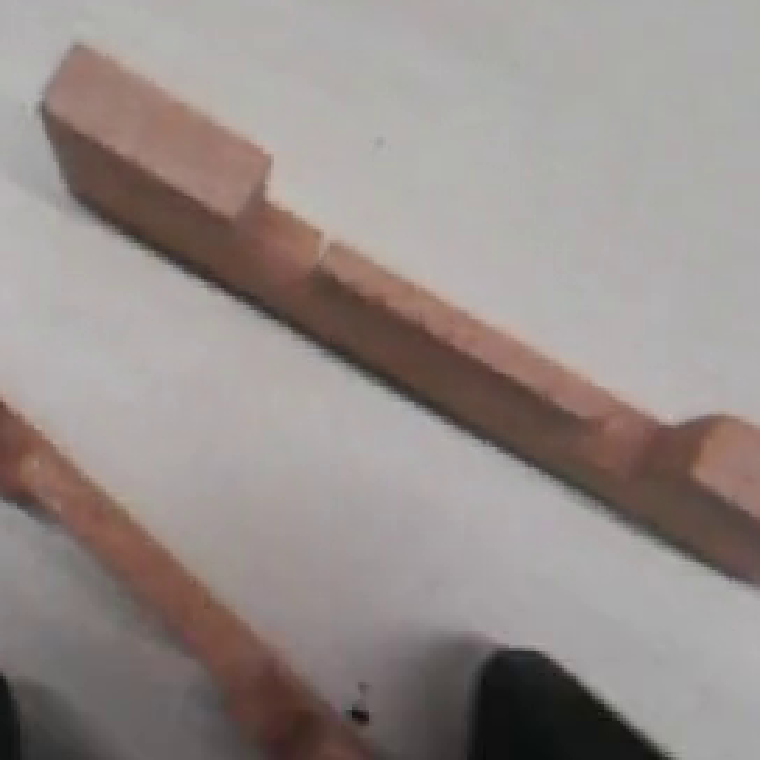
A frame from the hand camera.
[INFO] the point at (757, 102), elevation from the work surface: 0 millimetres.
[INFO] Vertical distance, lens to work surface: 130 millimetres.
